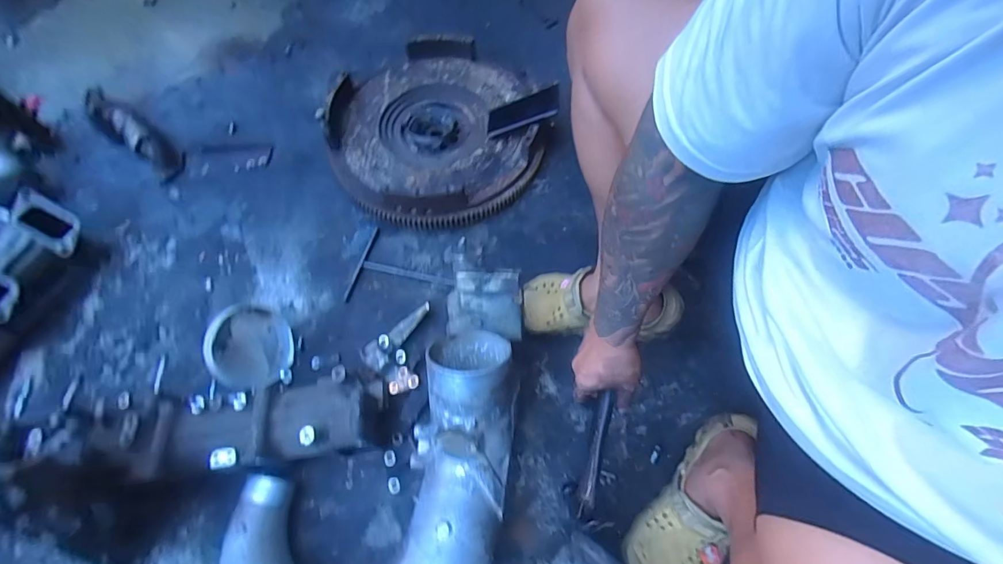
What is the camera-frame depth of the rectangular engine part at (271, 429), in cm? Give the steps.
Edges: (130, 455), (384, 416)
Physical size across the view ≈ 43.4 cm
Size in pixels = √((384 - 130)² + (455 - 416)²) = 257 px
Focal length ≈ 440 px
Distance = focal length × physical size / size in pixels = 440 × 43.4 / 257 = 74.3 cm
